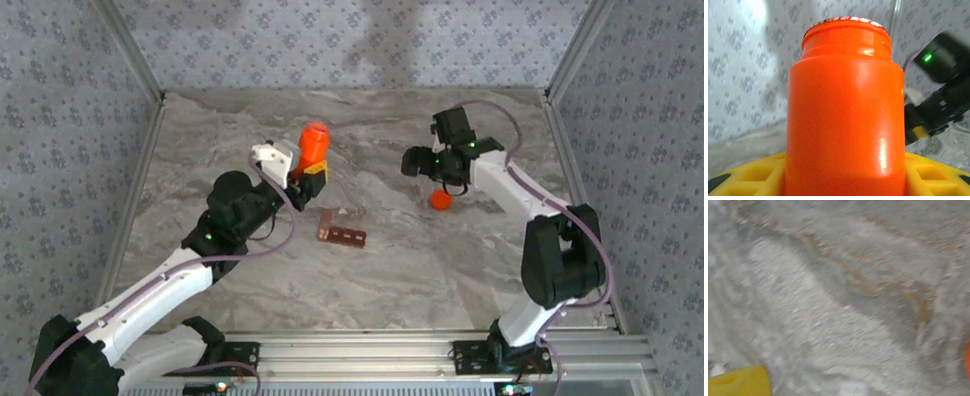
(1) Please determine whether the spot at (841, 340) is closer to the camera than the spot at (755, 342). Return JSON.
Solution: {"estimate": true}
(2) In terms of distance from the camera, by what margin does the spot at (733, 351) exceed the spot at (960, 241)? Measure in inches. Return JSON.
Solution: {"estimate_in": 3.6}
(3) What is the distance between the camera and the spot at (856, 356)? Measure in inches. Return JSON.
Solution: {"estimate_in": 8.7}
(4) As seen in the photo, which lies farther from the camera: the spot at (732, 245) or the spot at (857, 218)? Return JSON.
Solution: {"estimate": "spot at (732, 245)"}
